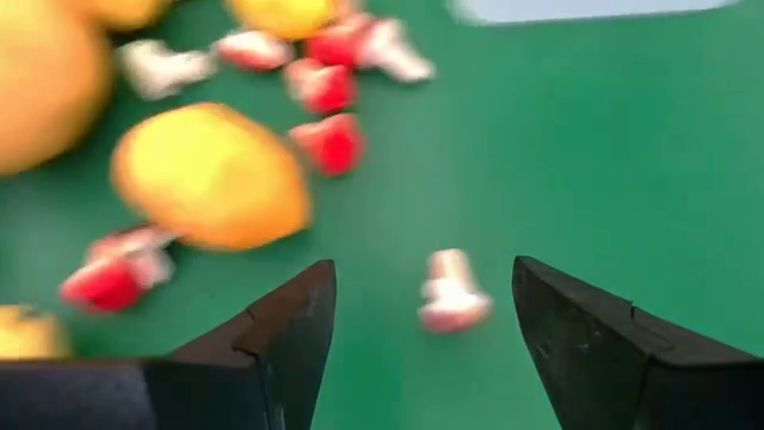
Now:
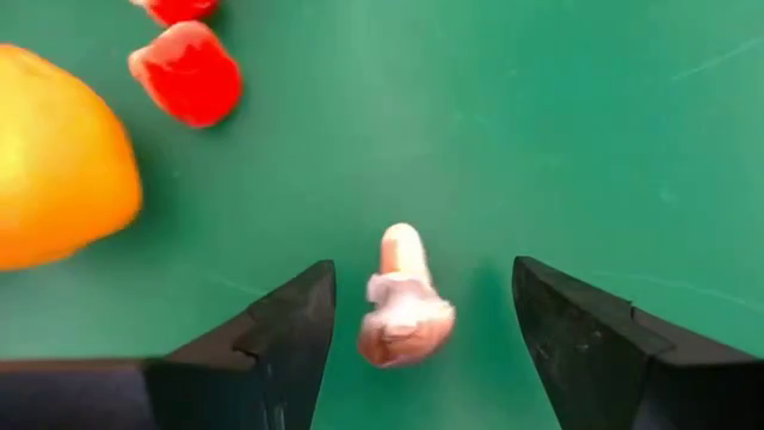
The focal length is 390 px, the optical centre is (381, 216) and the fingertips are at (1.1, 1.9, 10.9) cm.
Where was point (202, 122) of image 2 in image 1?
[335, 173]
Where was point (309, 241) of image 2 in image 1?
[397, 257]
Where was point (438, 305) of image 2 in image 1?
[477, 298]
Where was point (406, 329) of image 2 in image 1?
[452, 313]
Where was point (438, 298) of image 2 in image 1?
[479, 293]
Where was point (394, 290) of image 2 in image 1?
[443, 290]
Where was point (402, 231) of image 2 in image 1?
[452, 252]
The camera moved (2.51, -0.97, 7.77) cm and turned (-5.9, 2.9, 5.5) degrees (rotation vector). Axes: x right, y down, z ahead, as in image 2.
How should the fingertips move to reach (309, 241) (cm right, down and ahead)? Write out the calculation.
Same point in image 1: (397, 257)
Lens distortion: small
Without the rotation = (397, 257) rotated by (5.9, -2.9, -5.5) degrees = (379, 216)
Shift in x = 379 - 309 = 70 px
Pixels from centre = 379 - 381 = -2 px
Depth = (focal length * move right - pixels from centre * move ahead) / shift = (390 * 2.51 - (-2) * 7.77) / 70 = (978.9 - (-15.54)) / 70 = 994.44 / 70 = 14.2 cm
Right of the camera = (x - centre x) * depth / focal length = (309 - 381) * 14.2 / 390 = -2.6 cm
Down from the camera = (y - centre y) * depth / focal length = (241 - 216) * 14.2 / 390 = 0.9 cm
Offset = (right, down, depth) - fingertips = (-2.6, 0.9, 14.2) - (1.1, 1.9, 10.9) = (-3.7, -1.0, 3.3) cm
Between the fingers? no
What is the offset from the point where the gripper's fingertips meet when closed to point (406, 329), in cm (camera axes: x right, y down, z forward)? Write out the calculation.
Same point in image 1: (452, 313)
Lens distortion: small
Without the rotation = (452, 313) rotated by (5.9, -2.9, -5.5) degrees = (437, 265)
Shift in y = 265 - 329 = -64 px
Pixels from centre = 265 - 216 = 49 px
Depth = (focal length * move down - pixels from centre * move ahead) / shift = (390 * (-0.97) - 49 * 7.77) / (-64) = (-378.3 - 380.73) / (-64) = -759.03 / (-64) = 11.9 cm
Right of the camera = (x - centre x) * depth / focal length = (406 - 381) * 11.9 / 390 = 0.8 cm
Down from the camera = (y - centre y) * depth / focal length = (329 - 216) * 11.9 / 390 = 3.4 cm
Offset = (right, down, depth) - fingertips = (0.8, 3.4, 11.9) - (1.1, 1.9, 10.9) = (-0.3, 1.5, 1.0) cm
Between the fingers? no
